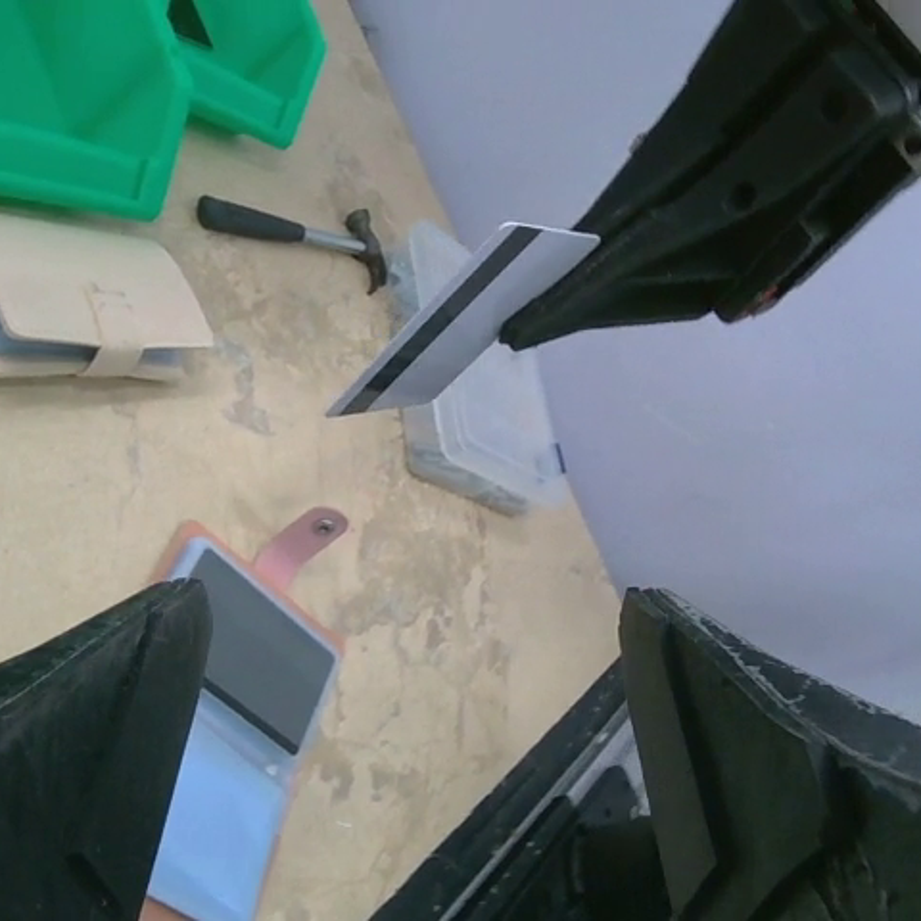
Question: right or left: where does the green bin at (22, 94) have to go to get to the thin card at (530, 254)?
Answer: Right

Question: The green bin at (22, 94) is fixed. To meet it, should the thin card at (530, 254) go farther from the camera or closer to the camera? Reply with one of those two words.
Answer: Farther

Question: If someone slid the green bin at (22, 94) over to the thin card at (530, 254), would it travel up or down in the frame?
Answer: Down

